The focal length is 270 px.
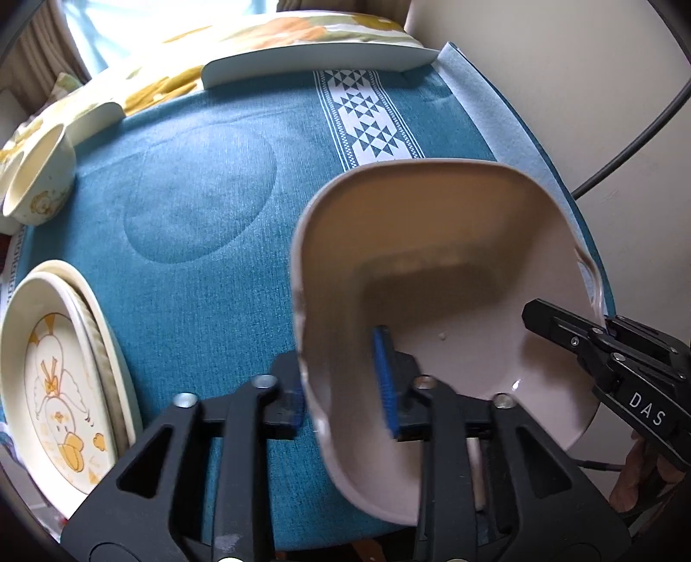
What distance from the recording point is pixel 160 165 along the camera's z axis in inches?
6.67

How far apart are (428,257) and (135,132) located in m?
0.293

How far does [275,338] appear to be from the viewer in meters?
0.136

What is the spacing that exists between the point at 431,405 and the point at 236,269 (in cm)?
12.6

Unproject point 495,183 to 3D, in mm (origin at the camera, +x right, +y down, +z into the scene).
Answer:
(74, -41, 113)

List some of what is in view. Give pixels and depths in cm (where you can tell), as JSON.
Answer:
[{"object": "white tray", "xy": [320, 63], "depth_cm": 21.6}, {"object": "small cream bowl", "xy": [41, 182]}, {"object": "teal tablecloth", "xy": [207, 182], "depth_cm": 16.7}, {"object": "big pinkish-beige dish", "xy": [454, 277], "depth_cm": 14.5}]

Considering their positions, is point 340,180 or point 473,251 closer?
point 340,180

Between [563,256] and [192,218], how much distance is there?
222 mm

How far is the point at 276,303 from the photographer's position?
0.143m

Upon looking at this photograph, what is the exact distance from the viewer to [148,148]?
17.5 centimetres

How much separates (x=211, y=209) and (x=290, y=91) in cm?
14.3

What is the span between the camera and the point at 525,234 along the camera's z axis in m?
0.123

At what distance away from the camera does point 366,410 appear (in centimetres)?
11.4

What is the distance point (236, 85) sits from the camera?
207 mm

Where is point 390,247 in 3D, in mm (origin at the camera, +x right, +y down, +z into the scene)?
(23, -10, 138)

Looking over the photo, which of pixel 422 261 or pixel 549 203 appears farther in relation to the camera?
pixel 422 261

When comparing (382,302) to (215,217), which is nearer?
(382,302)

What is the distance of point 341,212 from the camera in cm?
10.6
